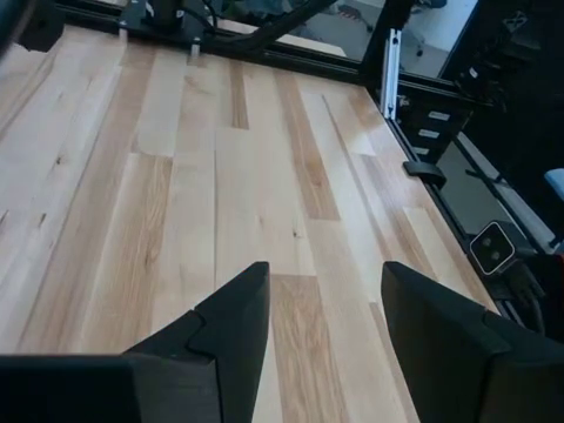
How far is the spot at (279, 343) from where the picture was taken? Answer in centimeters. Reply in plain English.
The spot at (279, 343) sits 27.9 centimetres from the camera.
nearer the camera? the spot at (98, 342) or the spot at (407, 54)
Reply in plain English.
Comparing the spot at (98, 342) with the spot at (407, 54), the nearer to the camera is the spot at (98, 342).
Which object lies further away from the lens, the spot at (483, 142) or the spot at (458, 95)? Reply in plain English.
Of the spot at (483, 142) and the spot at (458, 95), the one with the larger depth is the spot at (483, 142).
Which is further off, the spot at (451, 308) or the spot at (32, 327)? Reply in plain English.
From the camera's viewpoint, the farther of the spot at (451, 308) and the spot at (32, 327) is the spot at (32, 327).
